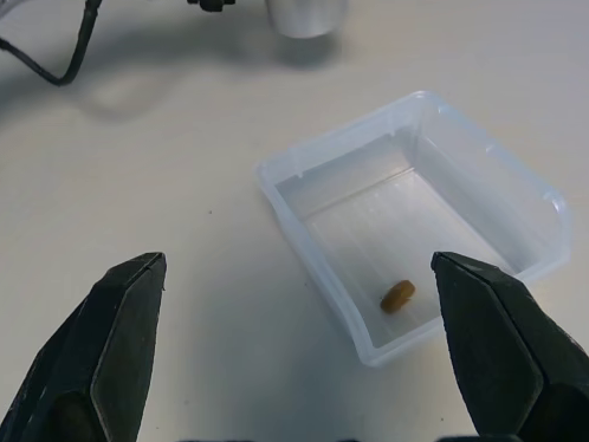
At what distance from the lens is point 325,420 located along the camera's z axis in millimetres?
193

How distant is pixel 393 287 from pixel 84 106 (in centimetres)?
29.4

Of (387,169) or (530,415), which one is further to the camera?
(387,169)

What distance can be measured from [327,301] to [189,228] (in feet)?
0.318

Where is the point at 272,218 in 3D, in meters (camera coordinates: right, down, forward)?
(-0.013, -0.002, 0.271)

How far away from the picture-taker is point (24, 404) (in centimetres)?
7.1

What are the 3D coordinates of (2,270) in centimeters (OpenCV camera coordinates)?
(-17.7, 3.0, 26.8)

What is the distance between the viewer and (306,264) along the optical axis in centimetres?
24.0

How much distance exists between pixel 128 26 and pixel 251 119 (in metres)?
0.223

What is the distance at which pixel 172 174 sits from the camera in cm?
30.9

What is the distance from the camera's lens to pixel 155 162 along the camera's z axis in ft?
1.048

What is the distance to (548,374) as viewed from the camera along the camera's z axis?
0.253ft

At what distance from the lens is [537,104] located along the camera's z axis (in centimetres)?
30.8

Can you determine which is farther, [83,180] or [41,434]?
[83,180]

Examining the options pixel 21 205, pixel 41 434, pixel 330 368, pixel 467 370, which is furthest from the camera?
pixel 21 205

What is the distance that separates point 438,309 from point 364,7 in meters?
0.307

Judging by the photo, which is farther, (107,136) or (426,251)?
(107,136)

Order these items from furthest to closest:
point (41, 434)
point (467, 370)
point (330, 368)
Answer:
point (330, 368), point (467, 370), point (41, 434)

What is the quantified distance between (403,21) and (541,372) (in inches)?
14.85

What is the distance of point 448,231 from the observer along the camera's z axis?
24.8 centimetres

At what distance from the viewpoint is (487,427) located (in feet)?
0.302

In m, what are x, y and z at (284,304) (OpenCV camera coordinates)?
(-0.005, 0.042, 0.233)

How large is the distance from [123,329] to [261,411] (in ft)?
0.402
